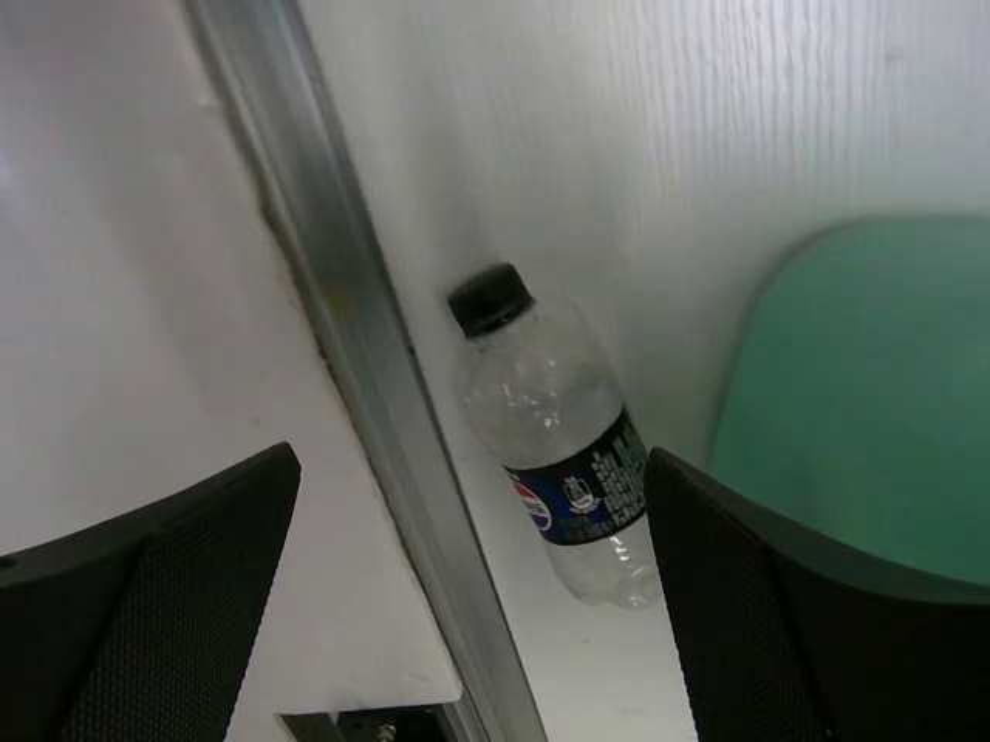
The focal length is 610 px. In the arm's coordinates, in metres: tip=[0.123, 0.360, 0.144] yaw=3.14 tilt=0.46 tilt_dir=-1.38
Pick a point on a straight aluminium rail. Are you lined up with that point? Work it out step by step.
Straight aluminium rail: pixel (358, 356)
Where the gripper would land: (502, 325)
Offset right in the picture ≈ -0.070 m
Offset up in the picture ≈ -0.031 m
Picture right, in the arm's axes = (cos(yaw), sin(yaw)) = (cos(3.14), sin(3.14)) = (-1.000, 0.002)
Picture up, in the arm's axes = (-sin(yaw), cos(yaw)) = (-0.002, -1.000)
Move = offset right × picture right + offset up × picture up = -0.070 × (-1.000, 0.002) + (-0.031) × (-0.002, -1.000) = (0.070, 0.031) m
Goal = tip + move = (0.123, 0.360) + (0.070, 0.031) = (0.193, 0.391) m
Length of the move = √(0.070² + 0.031²) = 0.077 m
Lined up (within 0.02 m)? 0.077 ≥ 0.02, so no
